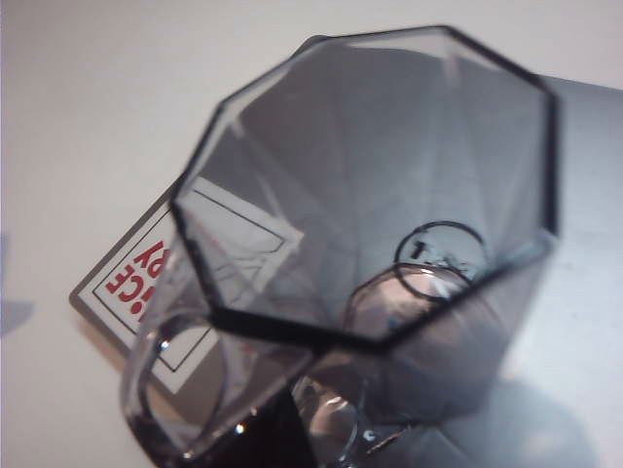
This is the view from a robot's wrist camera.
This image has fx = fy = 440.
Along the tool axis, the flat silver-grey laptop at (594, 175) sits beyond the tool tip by 10.9 cm.
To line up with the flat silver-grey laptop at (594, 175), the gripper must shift right.
